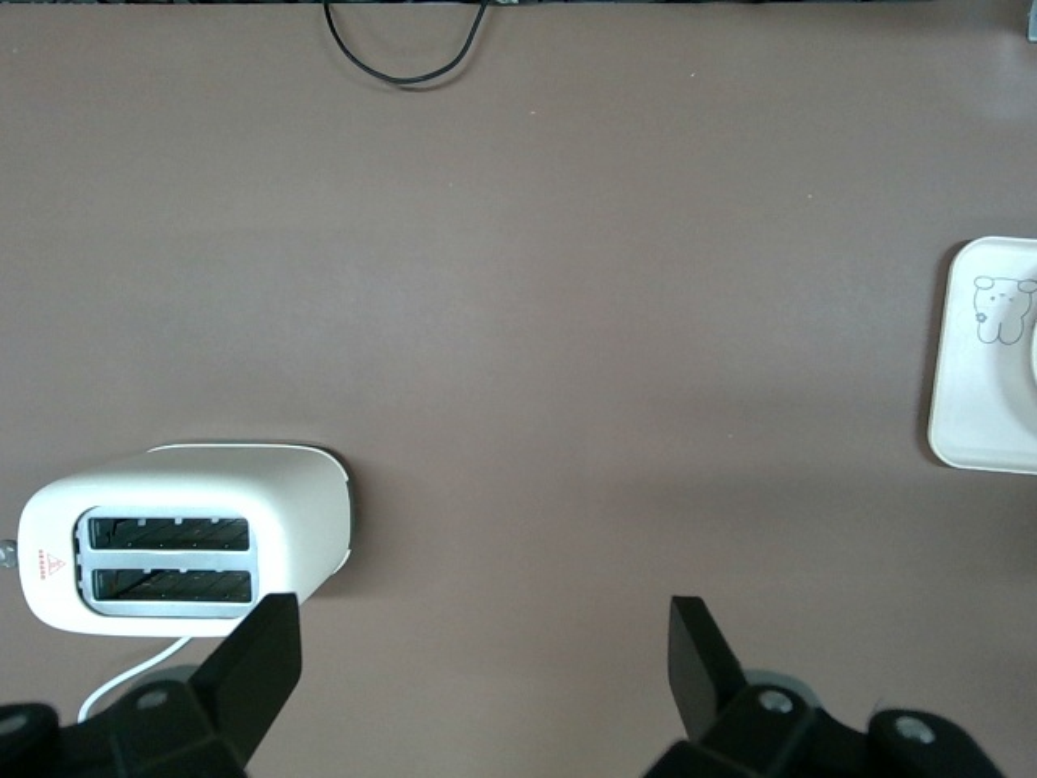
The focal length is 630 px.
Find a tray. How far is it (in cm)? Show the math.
Location: (979, 355)
Edges: (981, 239), (981, 470)
Apparent size = 470 − 239 = 231 px
Actual size ≈ 22.4 cm
Distance = focal length × actual size ÷ apparent size = 630 × 22.4 ÷ 231 = 61.1 cm
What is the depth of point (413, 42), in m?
0.603
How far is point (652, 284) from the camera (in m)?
0.612
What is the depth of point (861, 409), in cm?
61.3
